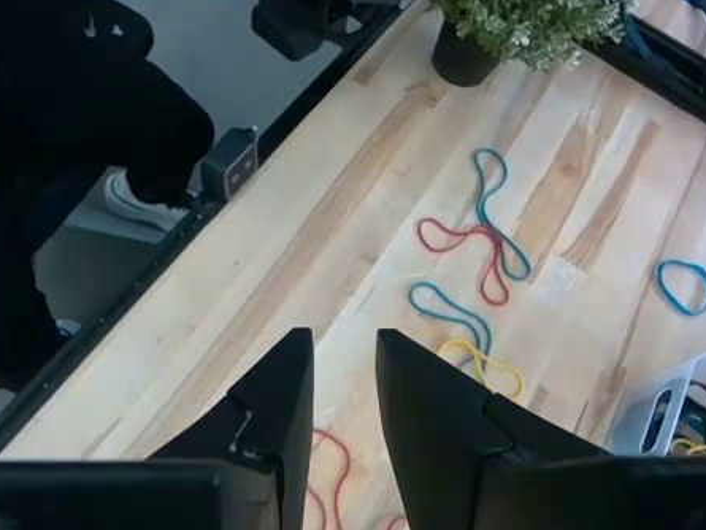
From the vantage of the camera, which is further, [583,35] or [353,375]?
[583,35]

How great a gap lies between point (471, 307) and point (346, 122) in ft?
0.724

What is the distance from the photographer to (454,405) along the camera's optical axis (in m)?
0.074

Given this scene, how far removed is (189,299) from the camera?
0.420 metres

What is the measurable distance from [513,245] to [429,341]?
5.43 inches

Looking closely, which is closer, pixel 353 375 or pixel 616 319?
pixel 353 375

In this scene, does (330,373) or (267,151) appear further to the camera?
(267,151)

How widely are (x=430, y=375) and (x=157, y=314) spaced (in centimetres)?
36.9

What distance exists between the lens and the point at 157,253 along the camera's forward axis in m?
0.427

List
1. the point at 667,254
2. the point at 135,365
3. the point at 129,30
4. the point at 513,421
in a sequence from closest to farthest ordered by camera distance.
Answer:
the point at 513,421, the point at 135,365, the point at 667,254, the point at 129,30

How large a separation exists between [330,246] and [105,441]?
24.4cm

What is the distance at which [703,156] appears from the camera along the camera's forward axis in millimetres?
627

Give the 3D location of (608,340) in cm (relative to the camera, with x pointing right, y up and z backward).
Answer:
(23.6, -7.0, -50.1)

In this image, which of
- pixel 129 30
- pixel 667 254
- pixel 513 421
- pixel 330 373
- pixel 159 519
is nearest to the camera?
pixel 159 519

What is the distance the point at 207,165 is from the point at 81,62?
0.347 metres

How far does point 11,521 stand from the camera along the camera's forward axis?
0.103 feet

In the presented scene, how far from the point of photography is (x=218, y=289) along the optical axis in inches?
16.90

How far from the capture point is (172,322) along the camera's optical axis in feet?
1.344

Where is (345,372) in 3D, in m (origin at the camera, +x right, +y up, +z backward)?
(-0.007, -0.089, -0.430)

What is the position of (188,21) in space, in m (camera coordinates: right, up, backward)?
(-0.510, 0.752, -1.551)

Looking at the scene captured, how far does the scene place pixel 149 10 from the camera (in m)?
1.533

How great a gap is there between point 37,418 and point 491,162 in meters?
0.476

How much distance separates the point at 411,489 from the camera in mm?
87
